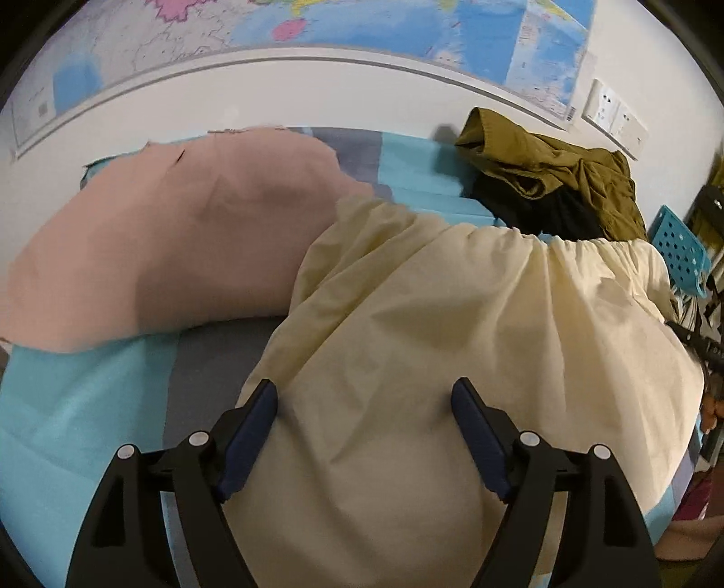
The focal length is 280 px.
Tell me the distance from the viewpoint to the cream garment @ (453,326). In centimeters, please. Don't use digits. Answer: twelve centimetres
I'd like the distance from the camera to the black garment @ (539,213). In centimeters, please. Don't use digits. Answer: twenty-seven centimetres
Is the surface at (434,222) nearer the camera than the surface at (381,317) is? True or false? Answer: false
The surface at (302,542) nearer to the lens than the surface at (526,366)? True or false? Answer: true
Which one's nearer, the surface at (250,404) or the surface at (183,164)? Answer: the surface at (250,404)
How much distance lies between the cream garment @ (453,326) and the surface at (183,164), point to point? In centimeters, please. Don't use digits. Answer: twenty-four centimetres
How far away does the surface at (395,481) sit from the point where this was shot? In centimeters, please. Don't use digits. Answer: nine centimetres
